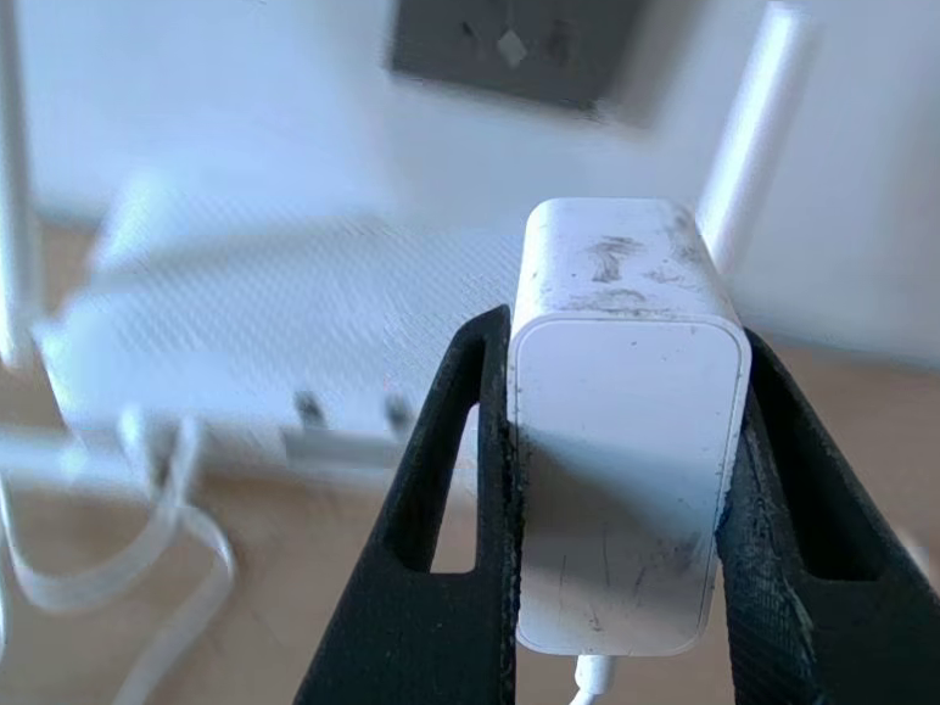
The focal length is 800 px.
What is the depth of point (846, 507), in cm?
8.8
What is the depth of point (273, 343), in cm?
30.9
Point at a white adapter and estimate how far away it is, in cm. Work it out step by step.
Location: (628, 351)
Edges: (514, 425), (738, 428)
Apparent size = sqrt((738 - 514)^2 + (428 - 425)^2) = 224 px
True size ≈ 2.8 cm
Distance = focal length * true size / apparent size = 800 * 2.8 / 224 = 10.0 cm
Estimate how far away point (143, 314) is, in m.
0.31
